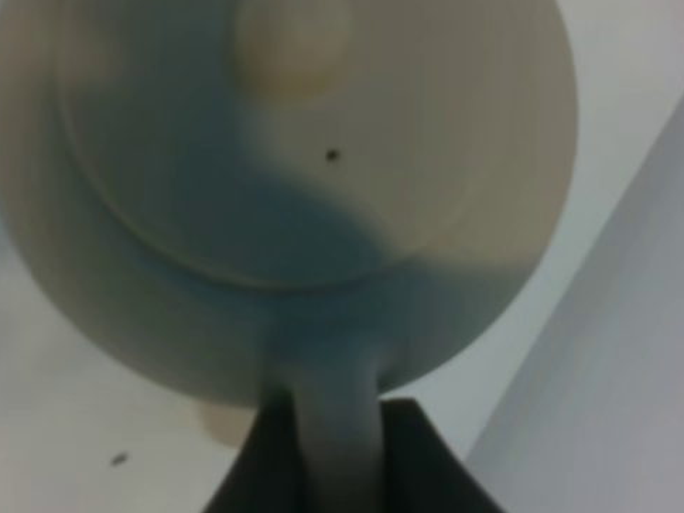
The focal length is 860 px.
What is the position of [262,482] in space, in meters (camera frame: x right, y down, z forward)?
(-0.009, 0.025, 0.094)

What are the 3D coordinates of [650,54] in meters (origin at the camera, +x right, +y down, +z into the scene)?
(0.138, -0.091, 0.391)

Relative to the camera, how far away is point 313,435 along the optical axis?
0.341ft

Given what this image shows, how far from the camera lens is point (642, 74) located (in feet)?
1.304

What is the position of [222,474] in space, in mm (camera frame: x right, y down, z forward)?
(-54, 98, 392)

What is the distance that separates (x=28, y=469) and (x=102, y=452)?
29 mm

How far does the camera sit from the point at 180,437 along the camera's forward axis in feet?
1.159

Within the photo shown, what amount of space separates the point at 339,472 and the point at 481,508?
0.76 inches

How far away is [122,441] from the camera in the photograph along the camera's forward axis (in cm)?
33.0

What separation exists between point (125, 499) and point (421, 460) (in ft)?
0.942

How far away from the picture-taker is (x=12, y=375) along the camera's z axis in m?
0.272

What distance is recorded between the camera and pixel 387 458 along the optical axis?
102 millimetres

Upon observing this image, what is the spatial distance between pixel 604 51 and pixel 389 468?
30.4cm

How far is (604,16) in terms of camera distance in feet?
1.143

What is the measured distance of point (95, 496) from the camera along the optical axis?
0.343 metres

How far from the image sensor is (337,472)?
0.102 meters
